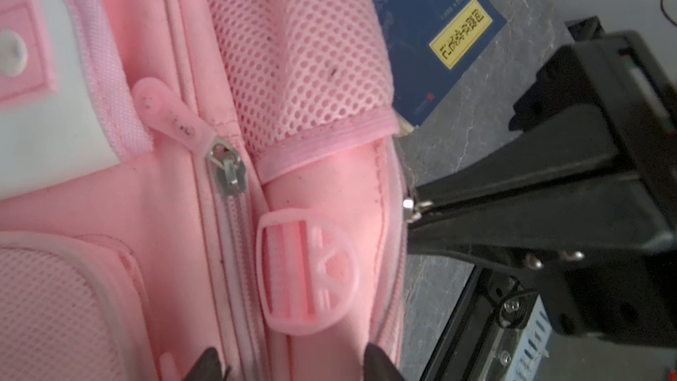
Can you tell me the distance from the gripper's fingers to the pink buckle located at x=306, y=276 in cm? 2
